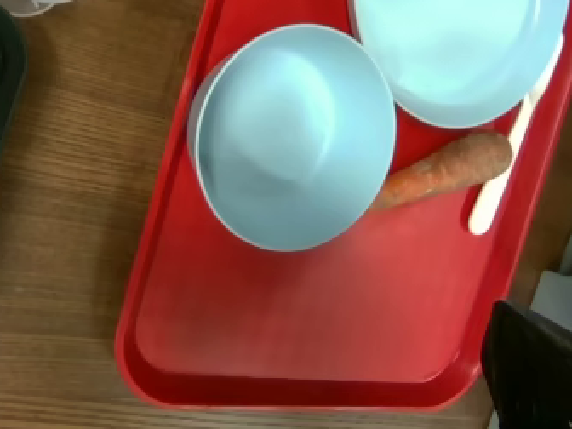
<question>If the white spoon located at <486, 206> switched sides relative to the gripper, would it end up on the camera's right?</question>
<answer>no</answer>
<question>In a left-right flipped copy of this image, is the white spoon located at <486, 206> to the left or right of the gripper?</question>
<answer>left</answer>
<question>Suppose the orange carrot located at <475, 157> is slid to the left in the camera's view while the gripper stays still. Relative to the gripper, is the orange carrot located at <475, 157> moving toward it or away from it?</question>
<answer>toward it</answer>
